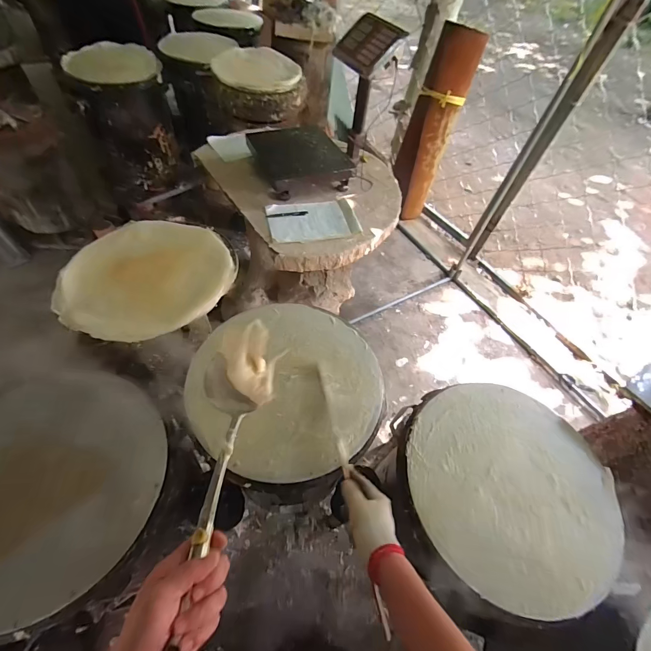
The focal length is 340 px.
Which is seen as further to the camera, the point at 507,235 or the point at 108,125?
the point at 507,235

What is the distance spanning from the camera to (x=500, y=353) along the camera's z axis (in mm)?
1822

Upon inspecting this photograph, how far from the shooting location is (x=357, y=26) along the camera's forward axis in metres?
1.113

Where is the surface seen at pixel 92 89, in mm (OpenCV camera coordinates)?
(-1057, -1068, 1542)

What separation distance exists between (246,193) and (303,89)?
748 mm

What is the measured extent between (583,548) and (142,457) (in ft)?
2.504

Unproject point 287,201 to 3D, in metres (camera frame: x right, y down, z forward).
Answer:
(-0.133, -0.438, 1.203)

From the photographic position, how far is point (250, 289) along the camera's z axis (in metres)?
1.411

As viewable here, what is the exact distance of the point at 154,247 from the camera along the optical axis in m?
0.914

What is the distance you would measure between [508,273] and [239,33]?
2.268 meters

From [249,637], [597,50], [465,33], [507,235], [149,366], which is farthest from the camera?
[507,235]

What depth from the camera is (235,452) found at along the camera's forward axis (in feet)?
1.988

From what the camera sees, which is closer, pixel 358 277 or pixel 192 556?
pixel 192 556

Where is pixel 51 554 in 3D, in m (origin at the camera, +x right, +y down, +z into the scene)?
(-0.415, 0.347, 0.515)

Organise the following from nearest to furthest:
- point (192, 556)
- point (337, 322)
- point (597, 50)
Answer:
point (192, 556) → point (337, 322) → point (597, 50)

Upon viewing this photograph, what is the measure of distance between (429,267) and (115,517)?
2031 mm

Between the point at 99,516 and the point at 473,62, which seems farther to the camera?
the point at 473,62

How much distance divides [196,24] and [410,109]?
146.4 centimetres

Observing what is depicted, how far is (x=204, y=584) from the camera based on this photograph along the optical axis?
0.319 meters

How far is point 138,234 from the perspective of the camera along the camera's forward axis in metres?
0.933

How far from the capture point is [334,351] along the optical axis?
0.739m

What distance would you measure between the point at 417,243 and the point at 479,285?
1.695ft

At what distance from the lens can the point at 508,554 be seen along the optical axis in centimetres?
56.3
